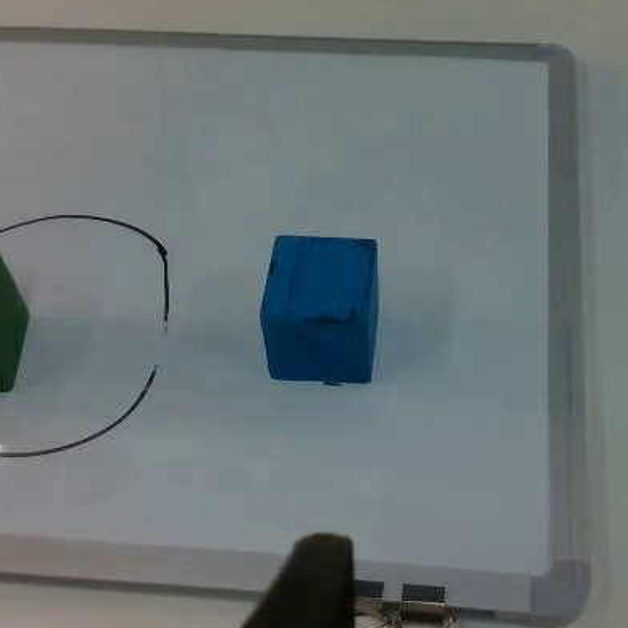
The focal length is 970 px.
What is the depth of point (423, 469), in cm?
42.9
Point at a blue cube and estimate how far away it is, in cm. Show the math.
Pixel: (321, 298)
Edge pixels: (315, 380), (322, 238)
Span in pixels = √((322 − 315)² + (380 − 238)²) = 142 px
Real span ≈ 6.6 cm
Depth = focal length × real span / span in pixels = 970 × 6.6 / 142 = 45.1 cm
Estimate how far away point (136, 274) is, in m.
0.51
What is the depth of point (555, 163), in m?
0.56
